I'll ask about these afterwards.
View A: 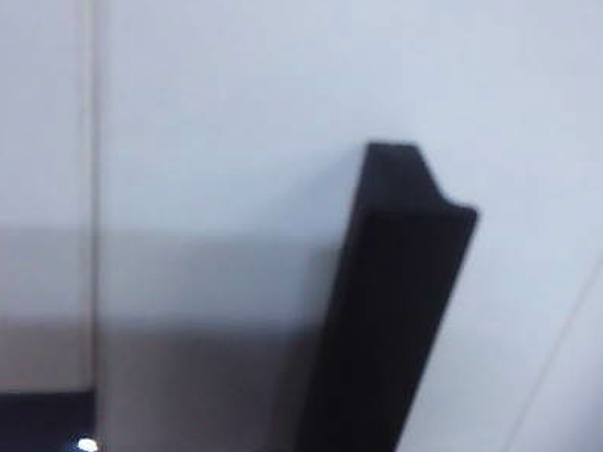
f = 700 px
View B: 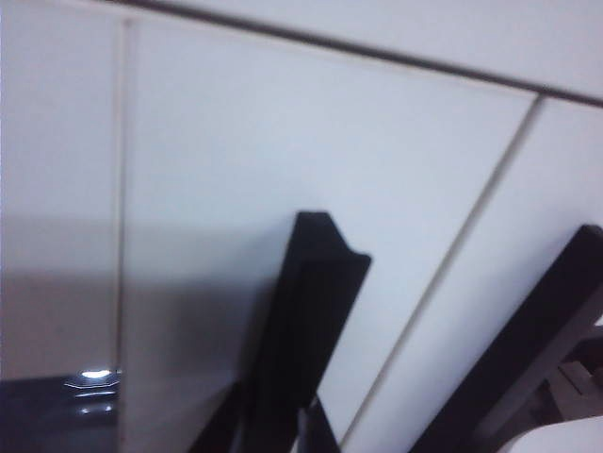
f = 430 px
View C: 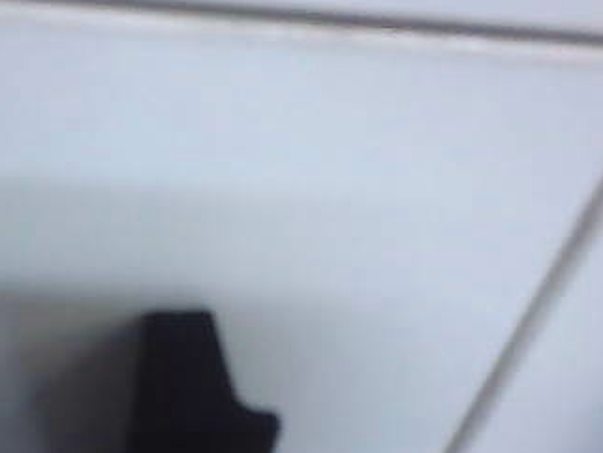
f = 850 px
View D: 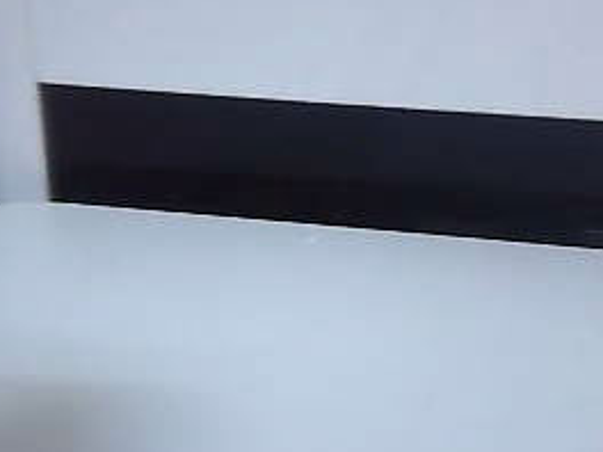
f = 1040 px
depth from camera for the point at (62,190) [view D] The depth is 411 mm.
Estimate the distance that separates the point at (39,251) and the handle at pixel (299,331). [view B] Around 41 mm.
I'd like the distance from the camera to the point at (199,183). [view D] The camera is 406 mm from the point at (199,183).
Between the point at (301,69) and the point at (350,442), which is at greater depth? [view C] It's the point at (350,442).
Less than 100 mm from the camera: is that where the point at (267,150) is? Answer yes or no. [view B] yes
